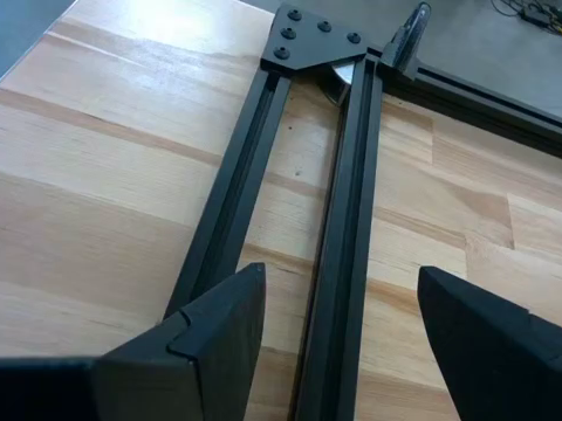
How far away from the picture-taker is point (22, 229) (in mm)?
150

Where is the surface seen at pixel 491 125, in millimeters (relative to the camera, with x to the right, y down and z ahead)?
(139, -56, 241)

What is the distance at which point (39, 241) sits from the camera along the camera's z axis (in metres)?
0.15

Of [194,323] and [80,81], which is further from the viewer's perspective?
[80,81]

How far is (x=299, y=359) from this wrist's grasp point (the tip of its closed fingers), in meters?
0.06

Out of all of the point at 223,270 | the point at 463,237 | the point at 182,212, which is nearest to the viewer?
the point at 223,270

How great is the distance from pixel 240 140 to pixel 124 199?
5.5 centimetres

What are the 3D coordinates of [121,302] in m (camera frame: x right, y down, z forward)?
(-0.059, 0.034, 0.145)

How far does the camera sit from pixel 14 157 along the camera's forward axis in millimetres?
163

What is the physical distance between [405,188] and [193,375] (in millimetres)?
167

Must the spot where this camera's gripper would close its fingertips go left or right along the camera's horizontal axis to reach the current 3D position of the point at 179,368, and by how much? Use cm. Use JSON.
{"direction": "left", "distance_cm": 3.2}

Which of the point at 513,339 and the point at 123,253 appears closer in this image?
the point at 513,339

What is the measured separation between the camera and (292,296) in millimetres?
160

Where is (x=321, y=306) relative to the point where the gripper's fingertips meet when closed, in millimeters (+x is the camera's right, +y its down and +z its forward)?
(-2, 17, 39)

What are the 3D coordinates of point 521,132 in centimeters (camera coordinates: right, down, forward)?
(16.1, -5.2, 24.1)

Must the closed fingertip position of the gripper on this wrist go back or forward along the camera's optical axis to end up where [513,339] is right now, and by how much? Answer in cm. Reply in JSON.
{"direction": "back", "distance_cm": 4.6}

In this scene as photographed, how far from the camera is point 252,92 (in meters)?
0.19

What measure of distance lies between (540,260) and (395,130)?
10.8 centimetres

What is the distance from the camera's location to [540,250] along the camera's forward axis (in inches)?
7.78

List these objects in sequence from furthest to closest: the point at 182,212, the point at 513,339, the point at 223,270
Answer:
the point at 182,212 → the point at 223,270 → the point at 513,339

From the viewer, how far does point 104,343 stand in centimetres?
13.6

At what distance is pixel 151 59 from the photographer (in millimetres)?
206

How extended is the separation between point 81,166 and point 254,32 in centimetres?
13.2

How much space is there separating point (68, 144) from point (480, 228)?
205mm

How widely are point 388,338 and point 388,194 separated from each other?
0.07m

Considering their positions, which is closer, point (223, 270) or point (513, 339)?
point (513, 339)

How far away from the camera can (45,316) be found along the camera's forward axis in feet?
0.45
